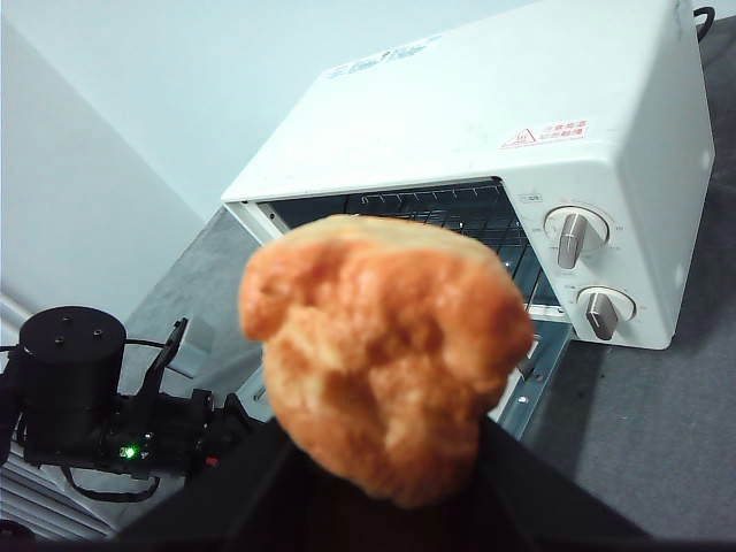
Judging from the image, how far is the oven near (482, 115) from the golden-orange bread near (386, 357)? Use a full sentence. The distance separating the oven near (482, 115) and the golden-orange bread near (386, 357) is roughly 30.2 cm.
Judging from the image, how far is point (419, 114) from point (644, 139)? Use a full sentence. The distance separating point (419, 114) and point (644, 139) is roughly 16.4 cm.
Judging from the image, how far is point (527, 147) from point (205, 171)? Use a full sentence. The distance separating point (527, 147) and point (205, 171) is roughly 104.8 cm.
